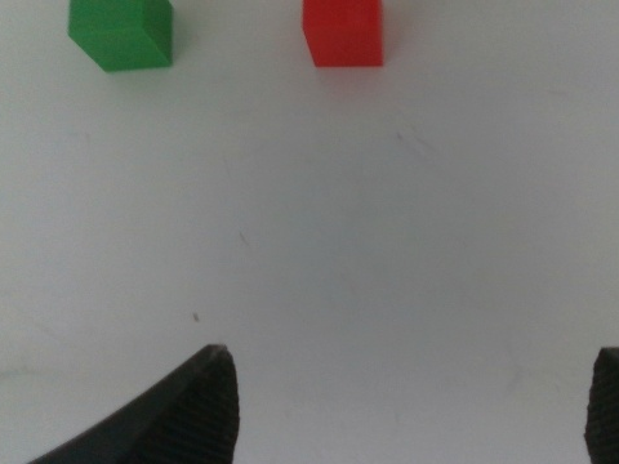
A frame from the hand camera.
Leave the leftmost of the two items and take the other. Which one gets taken, the green cube at (x=123, y=31) or the red cube at (x=344, y=31)?
The red cube.
Does moving the red cube at (x=344, y=31) rightward, as the camera sees it, eat into the gap between it and the green cube at (x=123, y=31)?
No.
